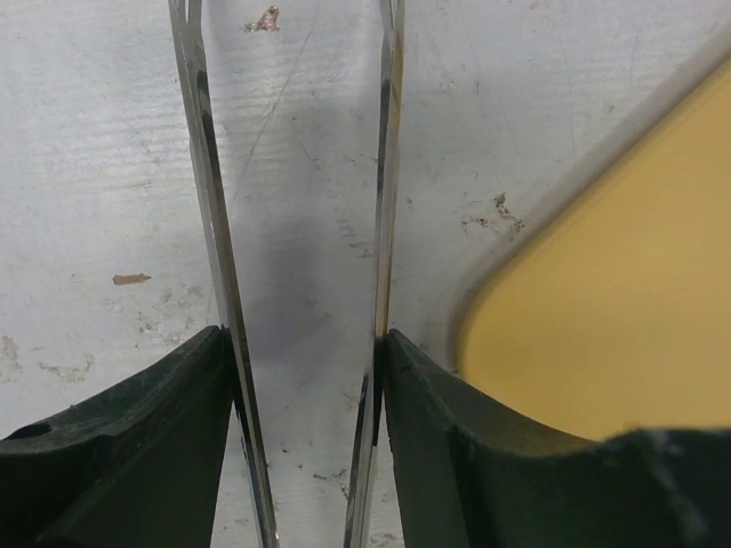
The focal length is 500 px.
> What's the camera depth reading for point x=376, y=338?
Somewhere near 17.1 cm.
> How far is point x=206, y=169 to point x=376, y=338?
Looks like 7.9 cm.
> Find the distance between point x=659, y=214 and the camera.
I'd estimate 17.1 cm.
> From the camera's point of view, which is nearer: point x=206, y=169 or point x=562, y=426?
Point x=206, y=169 is nearer.
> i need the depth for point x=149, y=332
It's 16.4 cm away.
